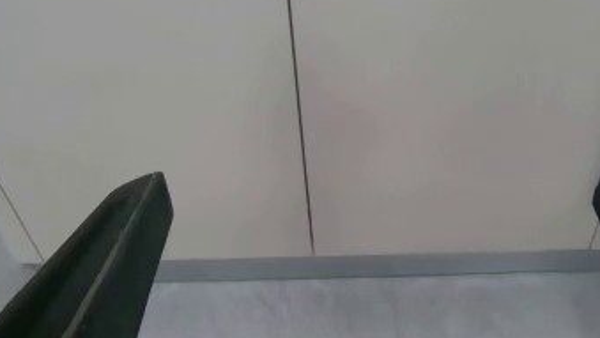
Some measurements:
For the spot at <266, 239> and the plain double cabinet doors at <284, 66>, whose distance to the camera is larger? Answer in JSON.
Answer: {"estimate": "spot at <266, 239>"}
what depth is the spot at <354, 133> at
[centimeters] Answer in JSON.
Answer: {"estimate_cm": 71.5}
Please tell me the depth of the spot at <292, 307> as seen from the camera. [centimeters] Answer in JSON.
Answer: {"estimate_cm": 92.9}
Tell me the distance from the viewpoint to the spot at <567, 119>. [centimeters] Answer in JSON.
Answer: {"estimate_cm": 68.9}
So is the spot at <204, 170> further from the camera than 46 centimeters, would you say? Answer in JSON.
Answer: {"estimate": true}
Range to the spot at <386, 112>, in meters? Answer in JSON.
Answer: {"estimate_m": 0.694}
